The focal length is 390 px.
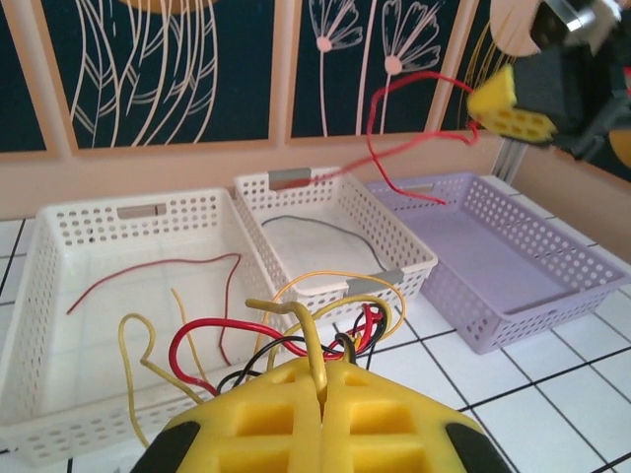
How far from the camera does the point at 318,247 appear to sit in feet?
2.110

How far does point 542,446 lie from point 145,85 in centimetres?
69.3

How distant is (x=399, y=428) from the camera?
0.235 feet

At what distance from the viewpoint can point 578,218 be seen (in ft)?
2.769

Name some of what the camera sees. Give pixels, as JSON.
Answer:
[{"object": "yellow cable", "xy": [311, 345]}]

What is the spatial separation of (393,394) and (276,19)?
64.9cm

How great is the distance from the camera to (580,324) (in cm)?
56.7

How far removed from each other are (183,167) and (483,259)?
1.783 feet

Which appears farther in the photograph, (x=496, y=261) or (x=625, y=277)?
(x=496, y=261)

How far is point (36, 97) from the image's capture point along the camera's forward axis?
54.0 cm

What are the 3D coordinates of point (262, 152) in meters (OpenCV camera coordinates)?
(-0.094, -0.160, 0.722)

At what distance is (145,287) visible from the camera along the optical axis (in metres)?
0.528

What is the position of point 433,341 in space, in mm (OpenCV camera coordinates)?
(157, 135, 509)

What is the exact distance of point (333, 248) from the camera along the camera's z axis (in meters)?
0.645

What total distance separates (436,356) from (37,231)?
0.525 m

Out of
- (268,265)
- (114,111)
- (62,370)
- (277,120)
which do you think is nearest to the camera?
(62,370)

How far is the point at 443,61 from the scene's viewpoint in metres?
0.760

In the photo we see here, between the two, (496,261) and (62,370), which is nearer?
(62,370)
